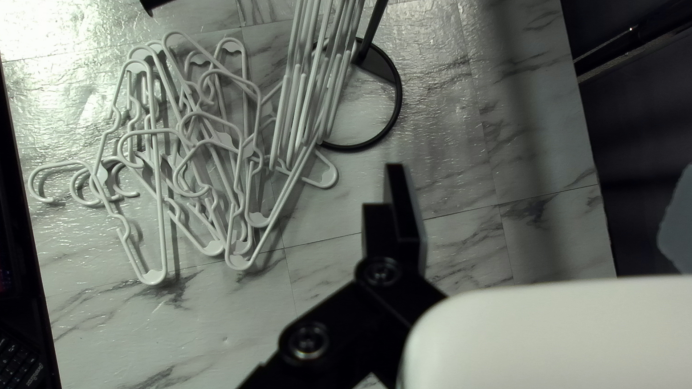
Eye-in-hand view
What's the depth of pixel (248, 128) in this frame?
63.6 centimetres
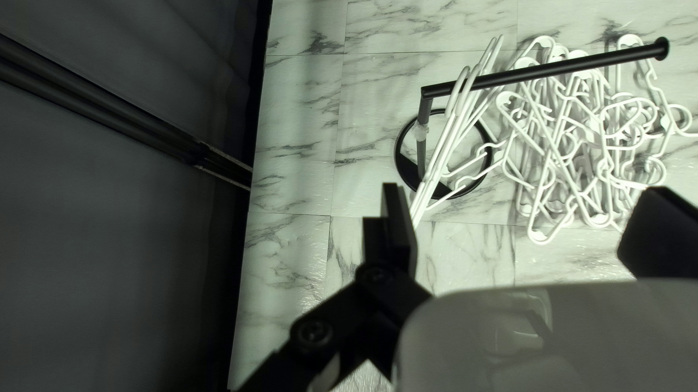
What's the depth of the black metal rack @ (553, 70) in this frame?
33.6 centimetres
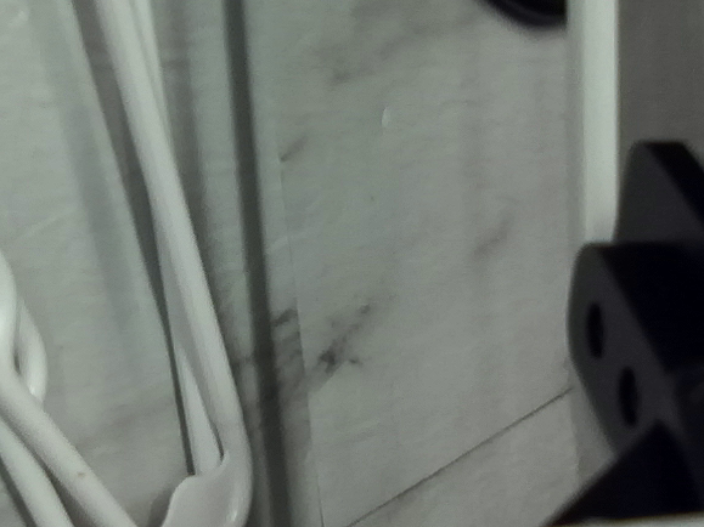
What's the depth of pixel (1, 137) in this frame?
21.8 centimetres
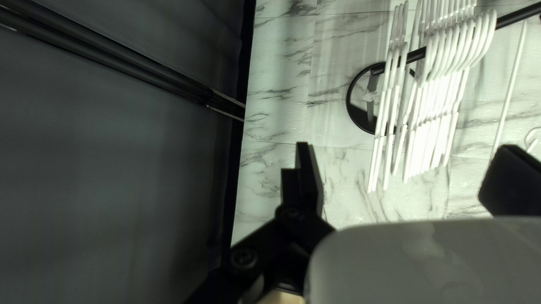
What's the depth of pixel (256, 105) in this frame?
76.4 centimetres
